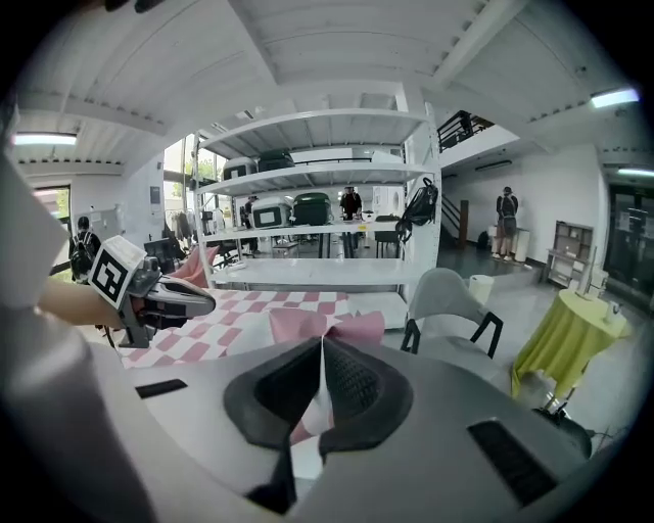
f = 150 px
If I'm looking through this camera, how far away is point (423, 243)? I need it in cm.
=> 141.4
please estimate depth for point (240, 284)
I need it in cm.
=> 192.3
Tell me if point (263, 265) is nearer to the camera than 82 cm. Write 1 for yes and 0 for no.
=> 0
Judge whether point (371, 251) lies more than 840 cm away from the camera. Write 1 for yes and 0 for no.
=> 0
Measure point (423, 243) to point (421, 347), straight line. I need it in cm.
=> 109.7
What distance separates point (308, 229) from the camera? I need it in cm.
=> 107.0
